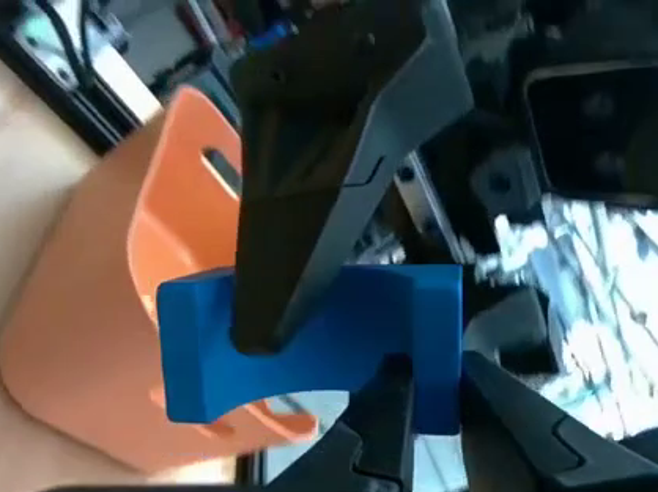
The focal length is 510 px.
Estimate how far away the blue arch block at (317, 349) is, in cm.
10.6
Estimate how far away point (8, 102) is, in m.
0.387
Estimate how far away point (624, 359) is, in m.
3.353
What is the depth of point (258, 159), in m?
0.122
